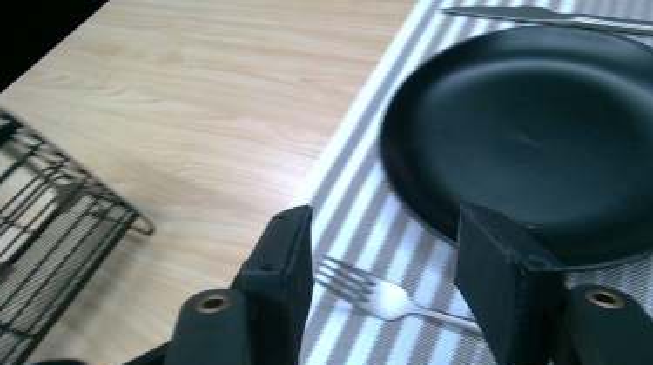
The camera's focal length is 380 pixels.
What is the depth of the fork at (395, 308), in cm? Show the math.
True size ≈ 2.2 cm
Edges: (391, 320), (405, 288)
Size in the image = √((405 − 391)² + (320 − 288)²) = 35 px
Depth = focal length × true size / size in the image = 380 × 2.2 / 35 = 23.9 cm
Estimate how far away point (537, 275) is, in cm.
7.0
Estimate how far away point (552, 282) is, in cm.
7.0
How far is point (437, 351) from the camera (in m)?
0.22
